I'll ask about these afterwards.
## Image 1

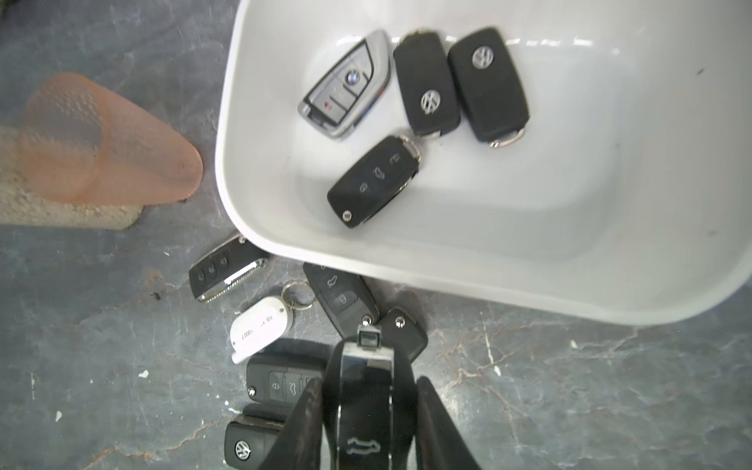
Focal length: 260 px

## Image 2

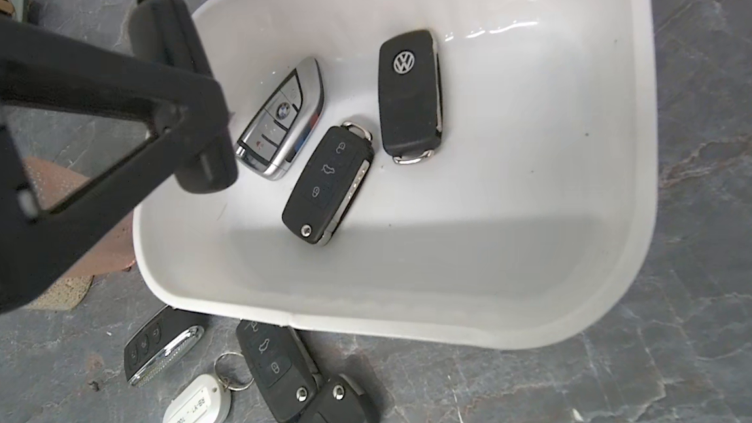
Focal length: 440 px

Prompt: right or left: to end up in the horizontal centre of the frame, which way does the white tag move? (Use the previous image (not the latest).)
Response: right

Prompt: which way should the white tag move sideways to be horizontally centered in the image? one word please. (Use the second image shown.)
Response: right

